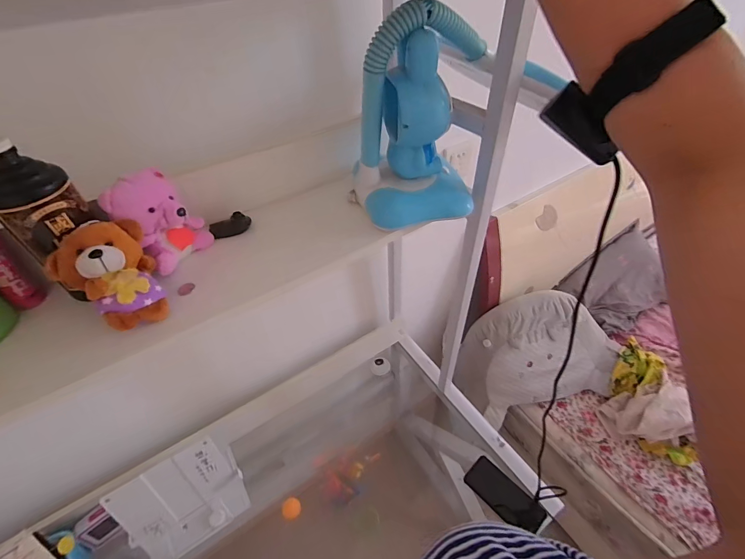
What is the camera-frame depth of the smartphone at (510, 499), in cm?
75.1
